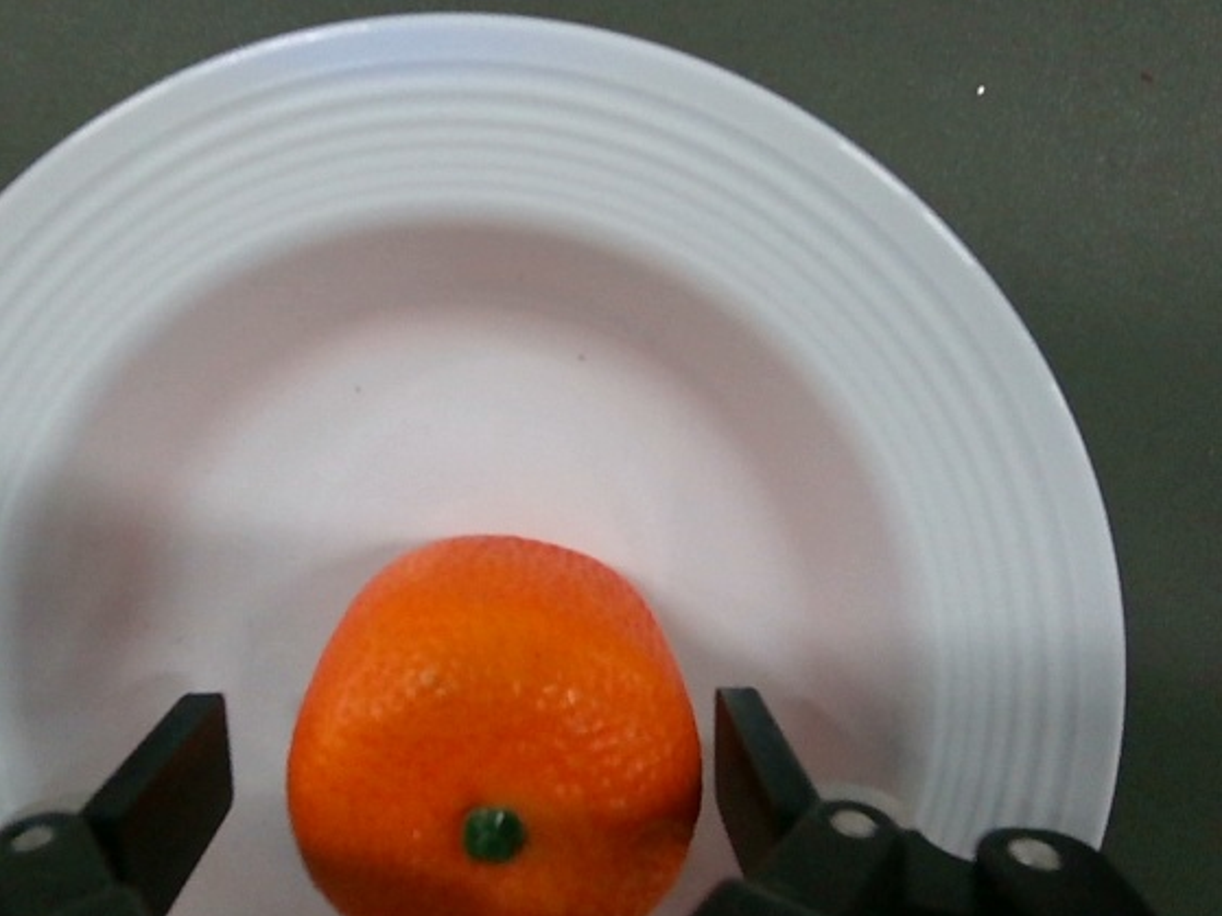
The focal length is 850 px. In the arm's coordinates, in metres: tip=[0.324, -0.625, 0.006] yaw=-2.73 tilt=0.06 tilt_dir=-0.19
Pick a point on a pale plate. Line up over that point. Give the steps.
Pale plate: at (482, 112)
Going straight down, the gripper lands at: (475, 747)
Offset right in the picture: about 0.005 m
Offset up in the picture: about 0.116 m
Picture right, in the arm's axes = (cos(yaw), sin(yaw)) = (cos(-2.73), sin(-2.73)) = (-0.916, -0.400)
Picture up, in the arm's axes = (-sin(yaw), cos(yaw)) = (0.400, -0.916)
Move = offset right * picture right + offset up * picture up = 0.005 * (-0.916, -0.400) + 0.116 * (0.400, -0.916) = (0.042, -0.108) m
New position = tip + move = (0.324, -0.625) + (0.042, -0.108) = (0.366, -0.733) m
Length of the move = sqrt(0.042^2 + (-0.108)^2) = 0.116 m
Lined up to begin with (within 0.02 m)? 0.116 >= 0.02, so no
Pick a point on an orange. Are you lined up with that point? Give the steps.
Orange: at (495, 748)
Going straight down, the gripper lands at: (475, 747)
Offset right in the picture: about 0.008 m
Offset up in the picture: about 0.018 m
Picture right, in the arm's axes = (cos(yaw), sin(yaw)) = (cos(-2.73), sin(-2.73)) = (-0.916, -0.400)
Picture up, in the arm's axes = (-sin(yaw), cos(yaw)) = (0.400, -0.916)
Move = offset right * picture right + offset up * picture up = 0.008 * (-0.916, -0.400) + 0.018 * (0.400, -0.916) = (0.000, -0.020) m
New position = tip + move = (0.324, -0.625) + (0.000, -0.020) = (0.324, -0.645) m
Length of the move = sqrt(0.000^2 + (-0.020)^2) = 0.02000 m
Lined up (within 0.02 m)? 0.02000 >= 0.02, so no
